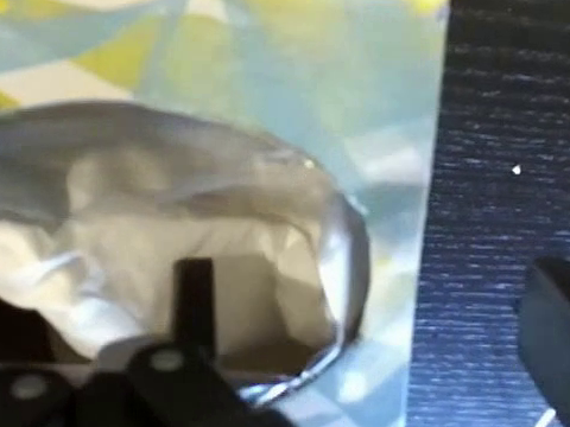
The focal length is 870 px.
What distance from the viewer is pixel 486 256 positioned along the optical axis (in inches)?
12.10

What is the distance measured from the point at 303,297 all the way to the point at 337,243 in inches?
0.49

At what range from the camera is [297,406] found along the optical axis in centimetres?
16.7

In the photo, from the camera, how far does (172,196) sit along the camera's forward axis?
153 millimetres

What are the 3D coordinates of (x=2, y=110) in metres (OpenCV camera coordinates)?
(-0.046, -0.017, 0.138)

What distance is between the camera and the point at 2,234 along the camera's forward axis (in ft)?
0.496

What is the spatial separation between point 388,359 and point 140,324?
0.047 meters

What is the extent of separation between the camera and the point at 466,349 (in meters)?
0.324

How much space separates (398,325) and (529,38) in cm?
14.5

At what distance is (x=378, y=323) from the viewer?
0.161 metres

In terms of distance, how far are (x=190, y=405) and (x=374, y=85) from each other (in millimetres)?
60

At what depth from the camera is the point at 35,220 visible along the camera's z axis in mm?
152

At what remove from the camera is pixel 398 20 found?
0.136m

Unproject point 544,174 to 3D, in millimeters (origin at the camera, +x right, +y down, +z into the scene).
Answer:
(85, -13, 295)

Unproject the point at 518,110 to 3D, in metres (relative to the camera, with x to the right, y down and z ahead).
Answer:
(0.074, -0.033, 0.285)

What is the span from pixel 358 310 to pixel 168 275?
0.035 meters

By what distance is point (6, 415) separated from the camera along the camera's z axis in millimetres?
106

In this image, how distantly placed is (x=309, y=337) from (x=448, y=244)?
0.152m
